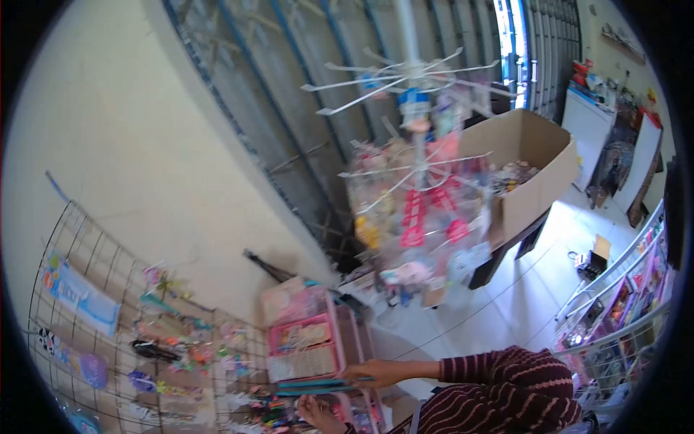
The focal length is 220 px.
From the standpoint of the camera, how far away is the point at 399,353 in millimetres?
1030

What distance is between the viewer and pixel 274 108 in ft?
2.188

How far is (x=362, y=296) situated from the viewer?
4.016 ft

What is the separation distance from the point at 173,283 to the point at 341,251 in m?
0.951

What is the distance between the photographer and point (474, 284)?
3.637 feet

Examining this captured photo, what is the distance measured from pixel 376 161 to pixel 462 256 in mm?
327

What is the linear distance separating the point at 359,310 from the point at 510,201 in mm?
1067

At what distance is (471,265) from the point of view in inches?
17.17

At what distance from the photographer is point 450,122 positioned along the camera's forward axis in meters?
0.331

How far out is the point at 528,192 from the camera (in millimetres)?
498

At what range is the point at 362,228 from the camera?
0.544 m

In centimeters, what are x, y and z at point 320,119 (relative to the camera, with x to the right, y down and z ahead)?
(-8.0, -34.8, 78.5)

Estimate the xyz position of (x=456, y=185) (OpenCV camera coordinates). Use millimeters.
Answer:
(271, -64, 475)

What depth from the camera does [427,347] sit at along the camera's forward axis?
3.297 ft

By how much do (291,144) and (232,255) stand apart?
51.2 cm

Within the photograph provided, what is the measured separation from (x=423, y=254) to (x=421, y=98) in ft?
1.054

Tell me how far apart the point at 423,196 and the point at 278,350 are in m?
0.722

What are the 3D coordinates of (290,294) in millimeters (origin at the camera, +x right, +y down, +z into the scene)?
(-189, 300, 763)
